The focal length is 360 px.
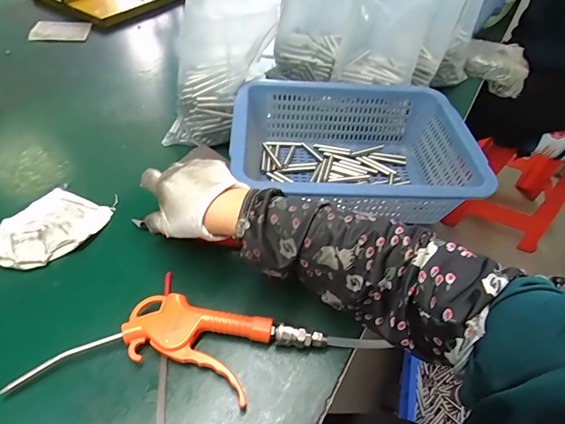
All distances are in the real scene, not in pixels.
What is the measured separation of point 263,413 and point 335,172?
333mm

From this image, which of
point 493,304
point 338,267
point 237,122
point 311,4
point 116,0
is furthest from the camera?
point 116,0

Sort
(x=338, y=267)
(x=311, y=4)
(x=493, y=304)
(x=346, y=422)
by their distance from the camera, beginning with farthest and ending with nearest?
(x=311, y=4), (x=346, y=422), (x=338, y=267), (x=493, y=304)

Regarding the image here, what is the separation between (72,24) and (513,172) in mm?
1979

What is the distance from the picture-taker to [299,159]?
561mm

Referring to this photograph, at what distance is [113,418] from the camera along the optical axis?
1.020 ft

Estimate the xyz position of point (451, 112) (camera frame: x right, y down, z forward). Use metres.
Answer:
(0.238, -0.140, 0.503)

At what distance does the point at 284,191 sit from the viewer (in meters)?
0.37

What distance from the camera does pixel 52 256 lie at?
41.1 cm

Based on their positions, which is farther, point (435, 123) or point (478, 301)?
point (435, 123)

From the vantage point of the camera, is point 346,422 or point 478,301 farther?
point 346,422

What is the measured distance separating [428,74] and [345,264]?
47.5 cm

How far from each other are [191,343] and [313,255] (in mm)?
147

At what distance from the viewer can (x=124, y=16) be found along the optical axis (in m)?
0.85

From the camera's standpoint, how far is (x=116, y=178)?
0.52 meters

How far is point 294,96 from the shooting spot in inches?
21.07

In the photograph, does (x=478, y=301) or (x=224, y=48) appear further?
(x=224, y=48)

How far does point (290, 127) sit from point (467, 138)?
249 millimetres

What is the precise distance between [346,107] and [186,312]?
1.237 feet

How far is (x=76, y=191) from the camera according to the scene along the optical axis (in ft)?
1.62

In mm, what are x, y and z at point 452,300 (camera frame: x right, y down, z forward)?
(121, 63, 254)

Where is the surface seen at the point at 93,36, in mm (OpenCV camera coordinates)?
(-416, -388, 801)

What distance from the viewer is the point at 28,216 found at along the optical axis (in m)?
0.44
